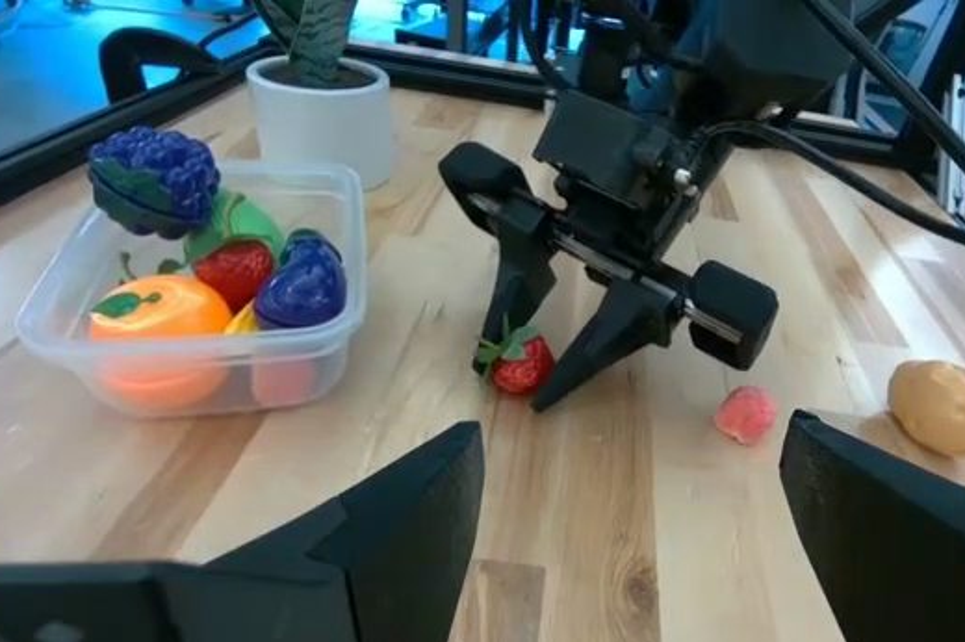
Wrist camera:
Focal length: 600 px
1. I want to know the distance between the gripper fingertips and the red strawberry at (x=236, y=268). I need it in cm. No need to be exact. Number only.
23
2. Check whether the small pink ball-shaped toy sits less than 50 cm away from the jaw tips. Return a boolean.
True
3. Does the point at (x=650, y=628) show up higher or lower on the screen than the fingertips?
Lower
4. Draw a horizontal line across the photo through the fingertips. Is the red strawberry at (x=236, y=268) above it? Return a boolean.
True
